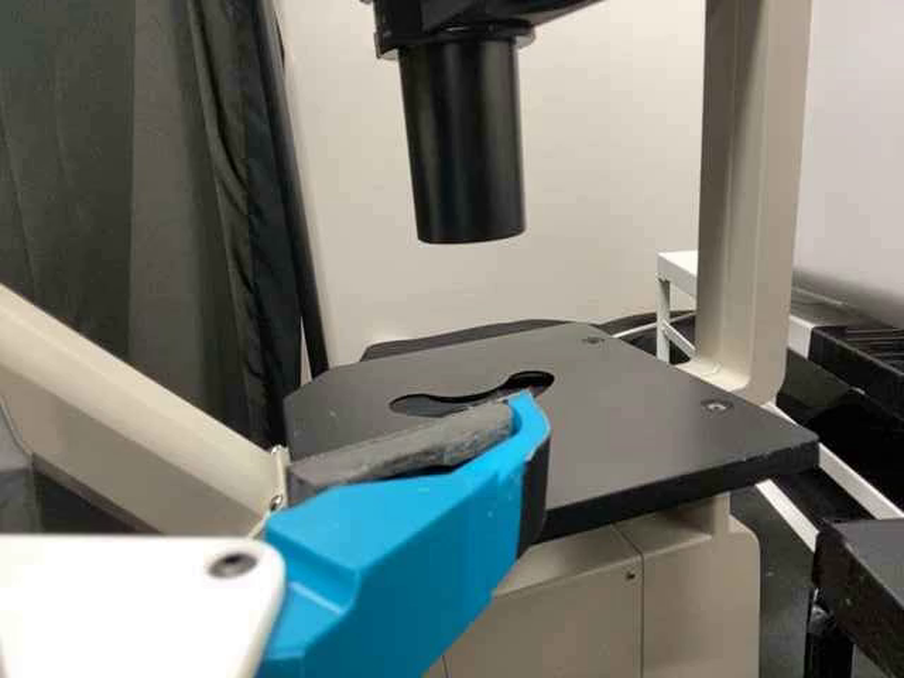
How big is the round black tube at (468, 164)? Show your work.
Real size ≈ 6.8 cm
Edge pixels: (455, 40), (477, 241)
Apparent size = √((477 - 455)² + (241 - 40)²) = 202 px
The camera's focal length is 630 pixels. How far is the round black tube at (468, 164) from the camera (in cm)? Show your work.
Distance = focal length × real size / apparent size = 630 × 6.8 / 202 = 21.2 cm
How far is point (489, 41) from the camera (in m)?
0.216
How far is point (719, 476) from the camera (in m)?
0.213
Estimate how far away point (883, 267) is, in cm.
35.8
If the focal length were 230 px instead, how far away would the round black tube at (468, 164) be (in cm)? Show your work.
Distance = focal length × real size / apparent size = 230 × 6.8 / 202 = 7.7 cm
